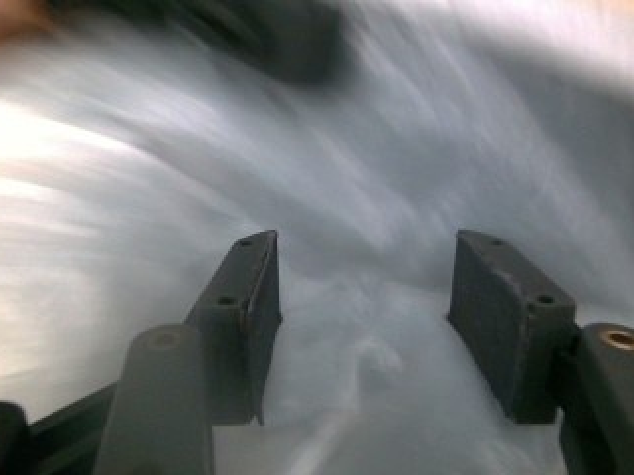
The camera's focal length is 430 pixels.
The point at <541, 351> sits 73 millimetres from the camera.
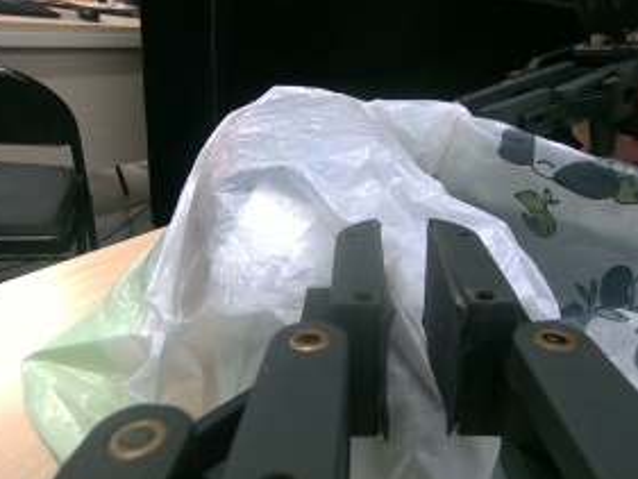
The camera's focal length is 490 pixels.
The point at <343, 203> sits 161 millimetres from the camera.
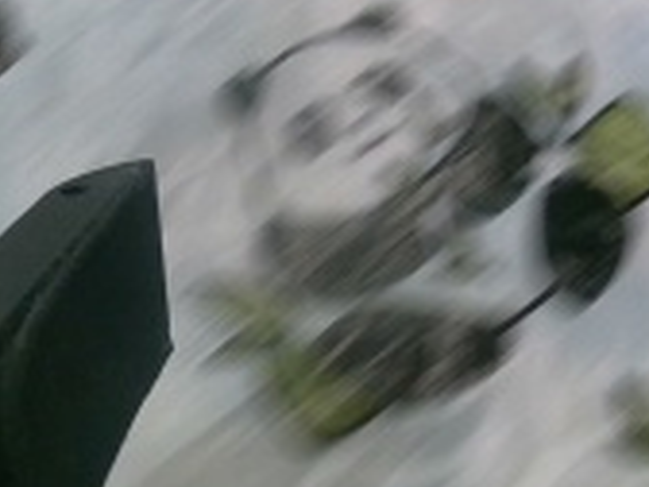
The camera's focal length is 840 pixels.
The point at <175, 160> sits 162 millimetres from the camera.
